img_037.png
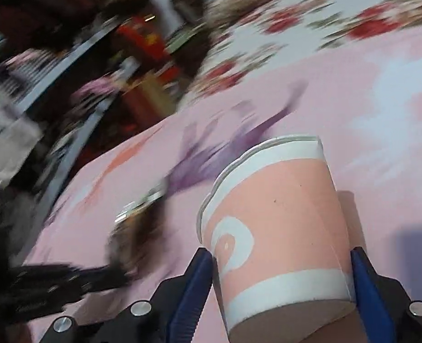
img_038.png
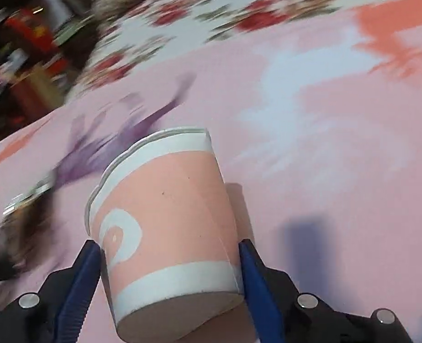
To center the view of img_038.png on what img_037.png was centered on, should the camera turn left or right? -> left
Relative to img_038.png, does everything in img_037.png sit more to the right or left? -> right
